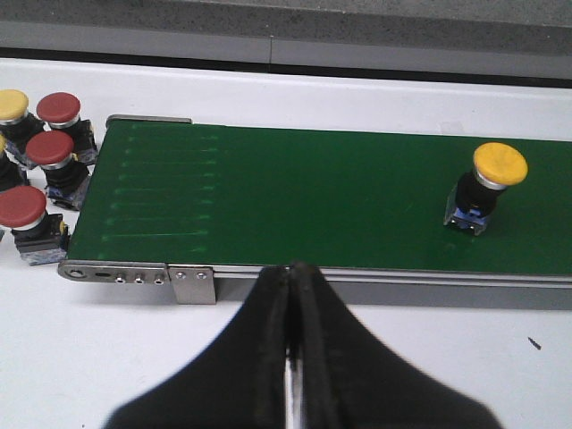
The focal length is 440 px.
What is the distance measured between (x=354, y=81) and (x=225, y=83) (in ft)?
0.55

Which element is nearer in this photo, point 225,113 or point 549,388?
point 549,388

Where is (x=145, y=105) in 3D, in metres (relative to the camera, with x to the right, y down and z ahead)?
(-0.168, -0.107, 0.522)

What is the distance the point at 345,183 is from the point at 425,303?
0.13 m

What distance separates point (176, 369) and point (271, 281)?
28.9 centimetres

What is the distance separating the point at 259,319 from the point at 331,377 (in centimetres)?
2.3

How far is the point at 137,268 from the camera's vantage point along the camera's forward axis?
1.072ft

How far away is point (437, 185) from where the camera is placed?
39.6cm

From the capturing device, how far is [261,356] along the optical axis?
0.238 feet

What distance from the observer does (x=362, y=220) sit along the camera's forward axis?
368mm

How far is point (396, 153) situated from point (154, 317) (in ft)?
0.86

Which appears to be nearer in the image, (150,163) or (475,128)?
(150,163)

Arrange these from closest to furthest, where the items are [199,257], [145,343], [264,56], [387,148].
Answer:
[199,257] → [145,343] → [387,148] → [264,56]

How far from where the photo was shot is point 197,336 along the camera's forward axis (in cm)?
37.1

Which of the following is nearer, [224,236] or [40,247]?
[224,236]

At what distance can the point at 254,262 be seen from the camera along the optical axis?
0.34 meters

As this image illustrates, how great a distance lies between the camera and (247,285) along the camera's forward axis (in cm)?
40.1

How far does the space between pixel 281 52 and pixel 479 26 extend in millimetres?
235

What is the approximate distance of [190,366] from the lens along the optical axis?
0.07m

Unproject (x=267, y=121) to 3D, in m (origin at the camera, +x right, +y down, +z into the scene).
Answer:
(-0.023, -0.087, 0.523)

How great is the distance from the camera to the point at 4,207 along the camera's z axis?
0.34 metres

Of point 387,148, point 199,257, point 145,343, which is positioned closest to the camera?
point 199,257

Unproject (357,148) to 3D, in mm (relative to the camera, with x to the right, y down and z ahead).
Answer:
(67, -44, 415)
